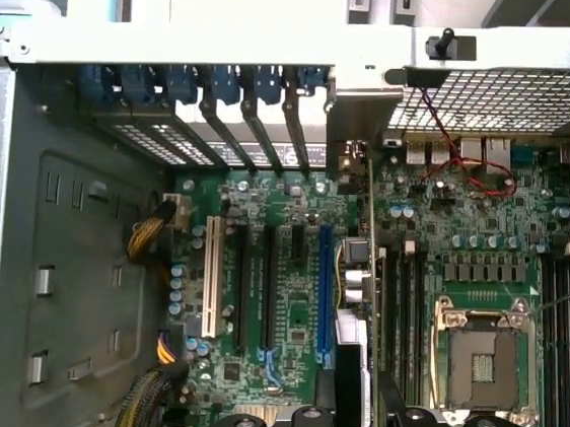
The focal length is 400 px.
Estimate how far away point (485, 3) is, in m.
0.327
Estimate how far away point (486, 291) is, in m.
0.292
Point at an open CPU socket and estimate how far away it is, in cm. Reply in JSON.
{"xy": [487, 367], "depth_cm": 28.7}
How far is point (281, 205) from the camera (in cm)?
30.1
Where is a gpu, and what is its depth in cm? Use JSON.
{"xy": [351, 386], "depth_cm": 11.8}
